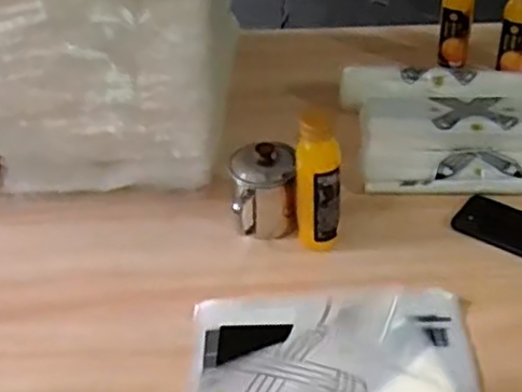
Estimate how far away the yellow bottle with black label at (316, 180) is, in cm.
82.4
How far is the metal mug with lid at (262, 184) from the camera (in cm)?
87.6
